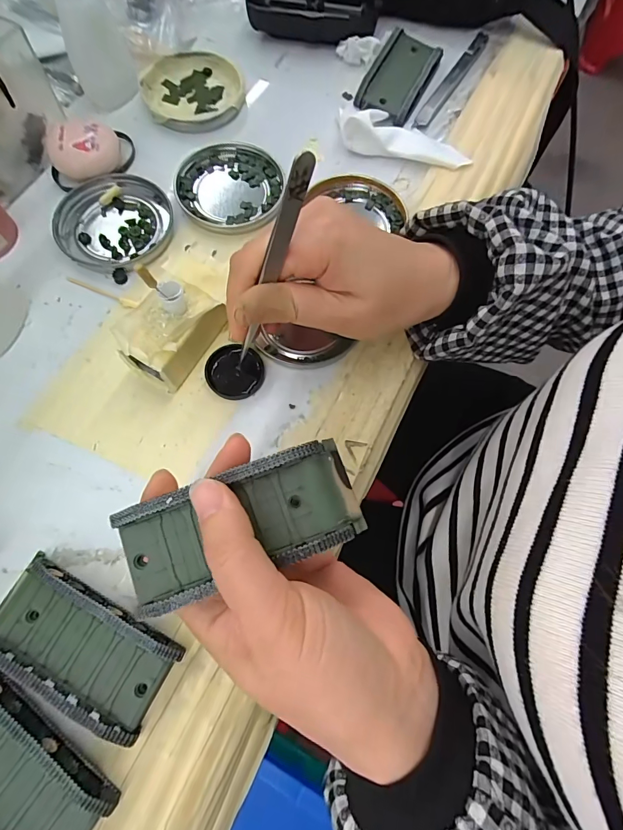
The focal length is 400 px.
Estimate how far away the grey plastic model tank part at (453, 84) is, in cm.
34.6
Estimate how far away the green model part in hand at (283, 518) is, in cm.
16.4
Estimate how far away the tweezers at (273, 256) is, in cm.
19.7
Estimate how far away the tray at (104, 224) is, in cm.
28.4
